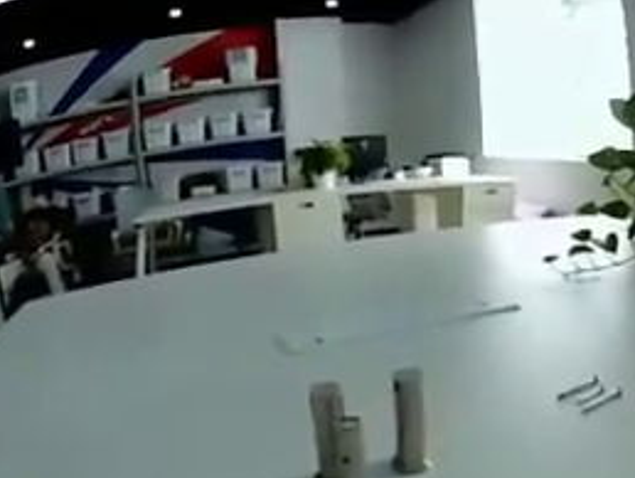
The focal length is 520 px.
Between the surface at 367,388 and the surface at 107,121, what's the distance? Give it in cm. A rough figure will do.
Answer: approx. 518 cm
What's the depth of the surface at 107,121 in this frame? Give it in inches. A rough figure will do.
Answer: approx. 194 in
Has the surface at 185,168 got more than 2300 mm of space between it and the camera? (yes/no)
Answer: yes
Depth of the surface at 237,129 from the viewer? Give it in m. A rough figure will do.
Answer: approx. 5.18 m
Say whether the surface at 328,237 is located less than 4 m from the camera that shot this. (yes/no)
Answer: yes
